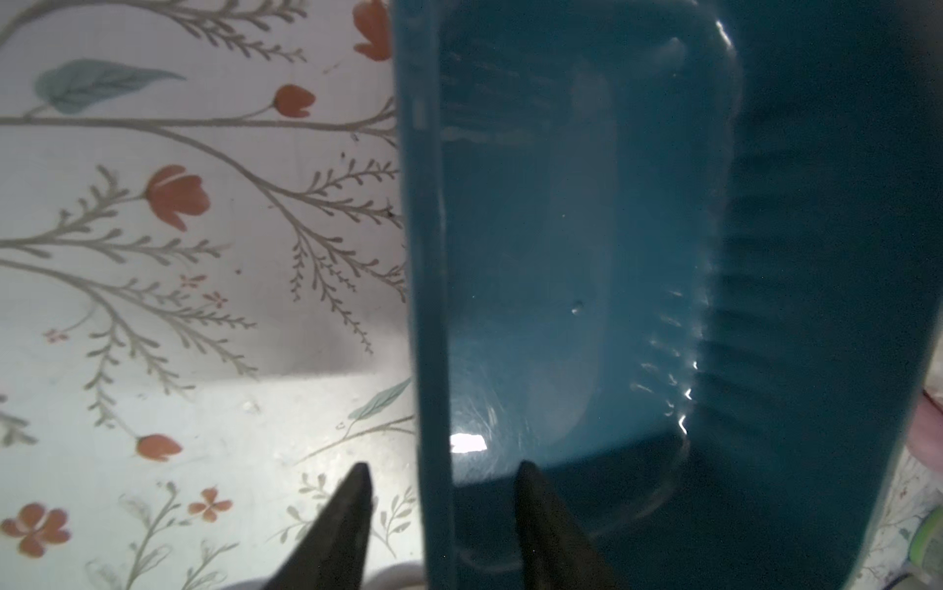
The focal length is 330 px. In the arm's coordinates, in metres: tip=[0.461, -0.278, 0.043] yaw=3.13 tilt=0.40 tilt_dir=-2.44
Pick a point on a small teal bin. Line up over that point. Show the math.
Small teal bin: at (673, 170)
Where the gripper would land: (420, 408)
Offset right in the image: about 0.109 m
Offset up in the image: about 0.086 m
Image right, in the arm's axes = (cos(yaw), sin(yaw)) = (cos(3.13), sin(3.13)) = (-1.000, 0.012)
Image up, in the arm's axes = (-sin(yaw), cos(yaw)) = (-0.012, -1.000)
Move = offset right * image right + offset up * image up = 0.109 * (-1.000, 0.012) + 0.086 * (-0.012, -1.000) = (-0.110, -0.085) m
Goal = tip + move = (0.461, -0.278) + (-0.110, -0.085) = (0.351, -0.363) m
Distance to move = sqrt((-0.110)^2 + (-0.085)^2) = 0.139 m
Already lined up (within 0.02 m)? 0.139 >= 0.02, so no
